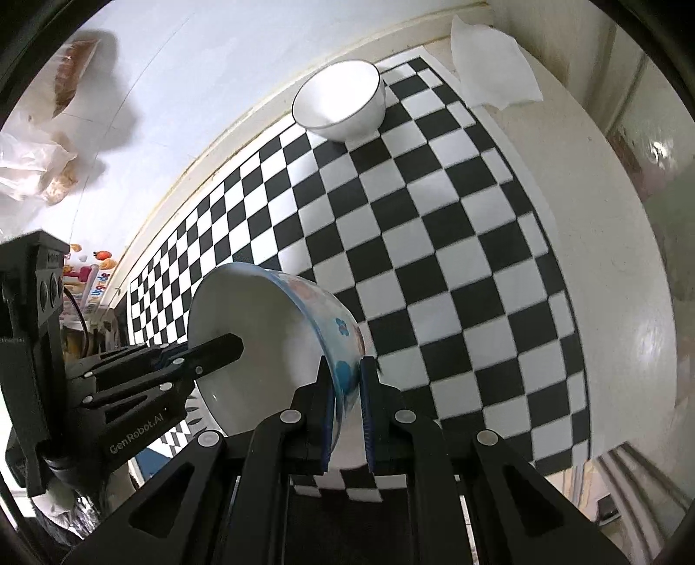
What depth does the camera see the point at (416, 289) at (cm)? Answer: From the lens, the point at (416, 289) is about 24.4 centimetres away.
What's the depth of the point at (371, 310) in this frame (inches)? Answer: The camera is separated from the point at (371, 310) by 10.4 inches.
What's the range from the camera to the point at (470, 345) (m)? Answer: From where the picture was taken, the point at (470, 345) is about 0.218 metres away.
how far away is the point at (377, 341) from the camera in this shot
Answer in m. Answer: The camera sees the point at (377, 341) at a depth of 0.259 metres.
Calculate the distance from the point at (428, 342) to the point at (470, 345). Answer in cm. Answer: The Euclidean distance from the point at (428, 342) to the point at (470, 345) measures 3.9 centimetres.
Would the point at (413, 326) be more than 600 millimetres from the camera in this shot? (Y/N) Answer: N.
